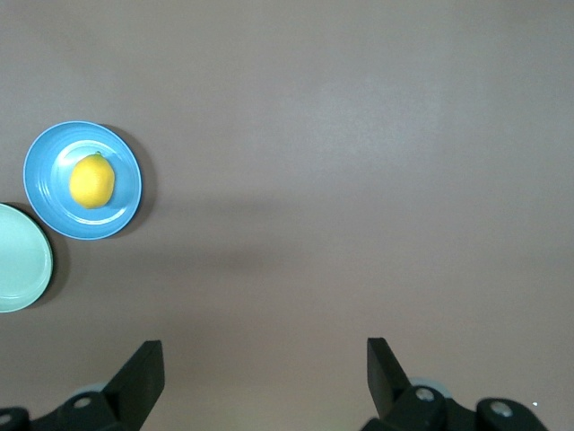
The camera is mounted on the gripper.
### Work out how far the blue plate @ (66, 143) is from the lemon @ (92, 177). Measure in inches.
3.9 in

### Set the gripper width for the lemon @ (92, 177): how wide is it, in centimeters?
7.0 cm

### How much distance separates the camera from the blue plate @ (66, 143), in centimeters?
57.5 cm

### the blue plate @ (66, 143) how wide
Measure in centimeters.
19.5 cm

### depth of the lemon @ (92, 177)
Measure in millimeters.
535 mm

